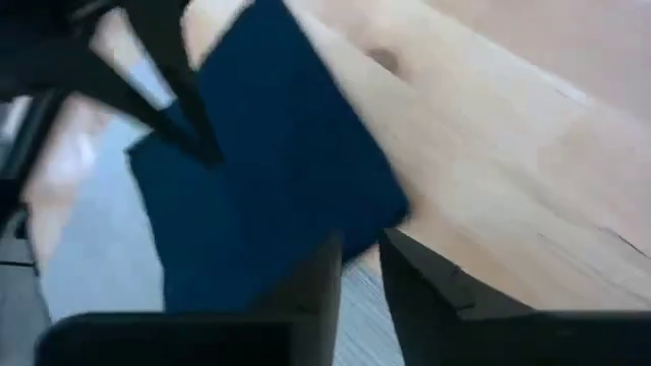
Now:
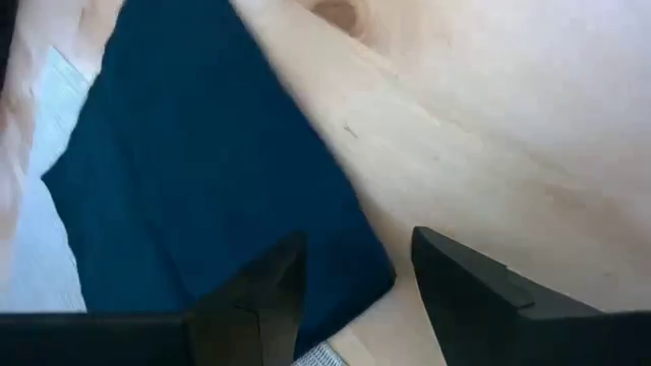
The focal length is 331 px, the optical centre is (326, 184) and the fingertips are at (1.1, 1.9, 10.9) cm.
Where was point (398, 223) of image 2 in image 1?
[414, 182]
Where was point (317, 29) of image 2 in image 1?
[371, 66]
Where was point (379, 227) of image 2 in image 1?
[402, 184]
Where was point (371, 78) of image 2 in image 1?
[405, 101]
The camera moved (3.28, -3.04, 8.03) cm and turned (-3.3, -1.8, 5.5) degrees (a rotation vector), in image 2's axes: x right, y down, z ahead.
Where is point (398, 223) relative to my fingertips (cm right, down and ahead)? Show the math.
Match in image 1: (414, 182)
Lens distortion: small
Without the rotation = (414, 182) rotated by (3.3, 1.8, -5.5) degrees = (424, 154)
Parallax in y = 154 - 223 = -69 px
Pixels from centre = 154 - 184 = -30 px
Depth = (focal length * move down - pixels from centre * move ahead) / parallax = (331 * (-3.04) - (-30) * 8.03) / (-69) = (-1006.24 - (-240.9)) / (-69) = -765.34 / (-69) = 11.1 cm
Right of the camera = (x - centre x) * depth / focal length = (398 - 326) * 11.1 / 331 = 2.4 cm
Down from the camera = (y - centre y) * depth / focal length = (223 - 184) * 11.1 / 331 = 1.3 cm
From the fingertips = (right, down, depth) - fingertips = (2.4, 1.3, 11.1) - (1.1, 1.9, 10.9) = (1.3, -0.6, 0.2) cm
If I closed now, would that point be between the fingertips? yes
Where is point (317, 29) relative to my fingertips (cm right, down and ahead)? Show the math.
Match in image 1: (371, 66)
Lens distortion: small
Without the rotation = (371, 66) rotated by (3.3, 1.8, -5.5) degrees = (370, 39)
Parallax in x = 370 - 317 = 53 px
Pixels from centre = 370 - 326 = 44 px
Depth = (focal length * move right - pixels from centre * move ahead) / parallax = (331 * 3.28 - 44 * 8.03) / 53 = (1085.68 - 353.32) / 53 = 732.36 / 53 = 13.8 cm
Right of the camera = (x - centre x) * depth / focal length = (317 - 326) * 13.8 / 331 = -0.4 cm
Down from the camera = (y - centre y) * depth / focal length = (29 - 184) * 13.8 / 331 = -6.5 cm
From the fingertips = (right, down, depth) - fingertips = (-0.4, -6.5, 13.8) - (1.1, 1.9, 10.9) = (-1.5, -8.4, 2.9) cm
If I closed now, would that point be between the fingertips? no
